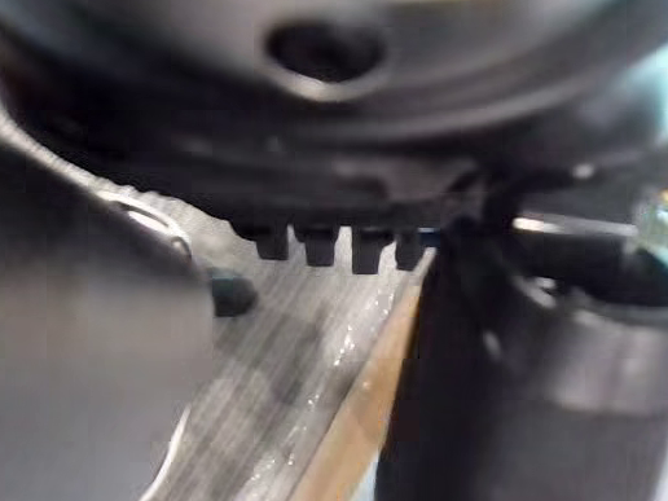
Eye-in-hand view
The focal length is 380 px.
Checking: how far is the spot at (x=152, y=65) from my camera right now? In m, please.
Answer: ~0.049 m.
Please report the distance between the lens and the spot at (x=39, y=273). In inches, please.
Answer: ~2.9 in.
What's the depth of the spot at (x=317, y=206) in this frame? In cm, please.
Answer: ~6.5 cm.
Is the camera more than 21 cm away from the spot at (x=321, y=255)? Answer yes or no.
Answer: No.
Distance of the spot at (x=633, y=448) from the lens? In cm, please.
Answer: ~4.5 cm.
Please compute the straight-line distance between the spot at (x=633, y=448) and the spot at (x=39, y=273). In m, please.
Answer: ~0.097 m.
